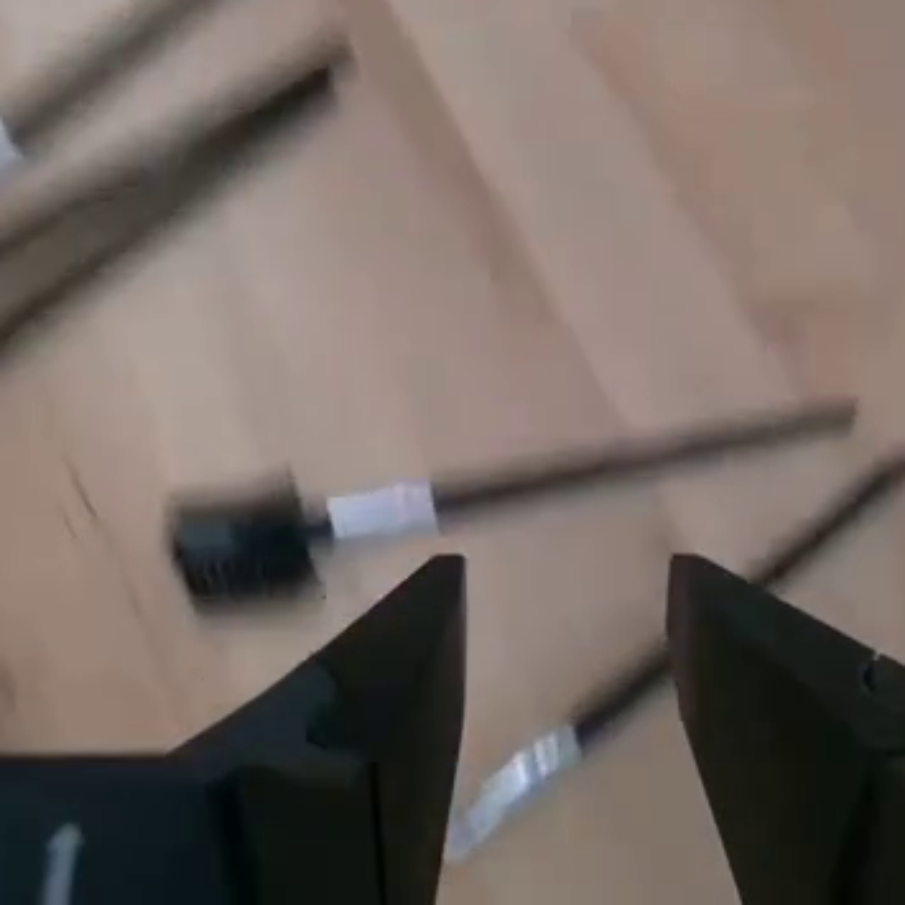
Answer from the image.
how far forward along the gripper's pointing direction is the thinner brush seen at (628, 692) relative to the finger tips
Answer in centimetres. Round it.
4cm along the approach axis.
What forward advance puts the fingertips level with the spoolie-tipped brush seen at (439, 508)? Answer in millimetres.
58mm along the approach axis.
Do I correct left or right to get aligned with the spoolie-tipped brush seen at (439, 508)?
Left, no doubt.
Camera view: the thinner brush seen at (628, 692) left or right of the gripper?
Right for the thinner brush seen at (628, 692).
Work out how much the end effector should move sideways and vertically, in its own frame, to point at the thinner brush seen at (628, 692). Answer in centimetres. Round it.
Move 2cm right and 4cm down.
